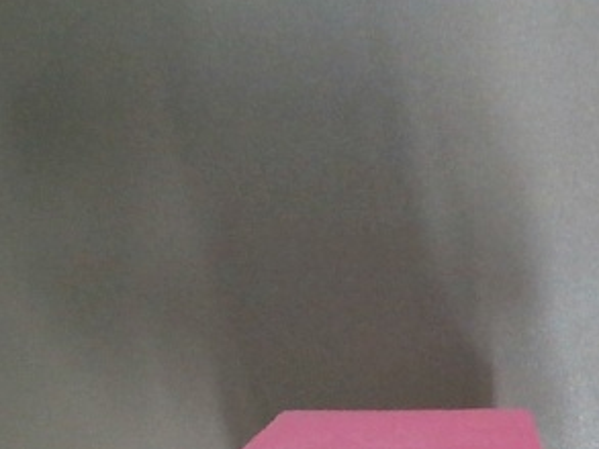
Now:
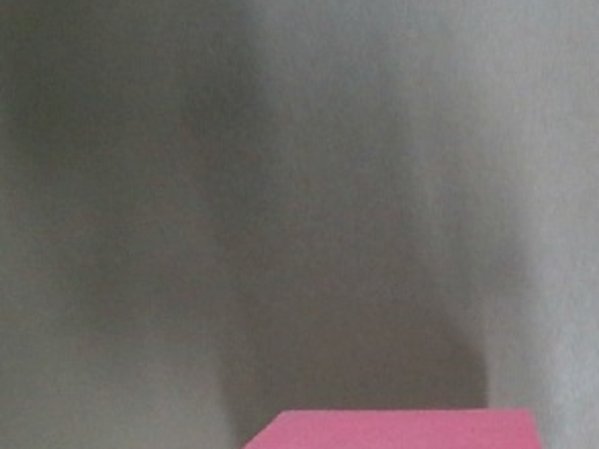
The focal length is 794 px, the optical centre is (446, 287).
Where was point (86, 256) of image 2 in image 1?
[58, 184]
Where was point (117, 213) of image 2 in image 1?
[88, 139]
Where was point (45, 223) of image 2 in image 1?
[14, 152]
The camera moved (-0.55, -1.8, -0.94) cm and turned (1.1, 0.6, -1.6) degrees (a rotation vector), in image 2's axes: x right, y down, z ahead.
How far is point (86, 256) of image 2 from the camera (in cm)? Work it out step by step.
Match in image 1: (58, 184)
Lens distortion: small
Without the rotation = (58, 184) rotated by (-1.1, -0.6, 1.6) degrees = (51, 188)
Parallax in y = 188 - 256 = -68 px
Pixels from centre = 188 - 287 = -99 px
Depth = (focal length * move down - pixels from centre * move ahead) / parallax = (794 * (-1.8) - (-99) * (-0.94)) / (-68) = (-1429.2 - 93.06) / (-68) = -1522.26 / (-68) = 22.4 cm
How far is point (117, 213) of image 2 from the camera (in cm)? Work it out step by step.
Match in image 1: (88, 139)
Lens distortion: small
Without the rotation = (88, 139) rotated by (-1.1, -0.6, 1.6) degrees = (83, 144)
Parallax in y = 144 - 213 = -69 px
Pixels from centre = 144 - 287 = -143 px
Depth = (focal length * move down - pixels from centre * move ahead) / parallax = (794 * (-1.8) - (-143) * (-0.94)) / (-69) = (-1429.2 - 134.42) / (-69) = -1563.62 / (-69) = 22.7 cm
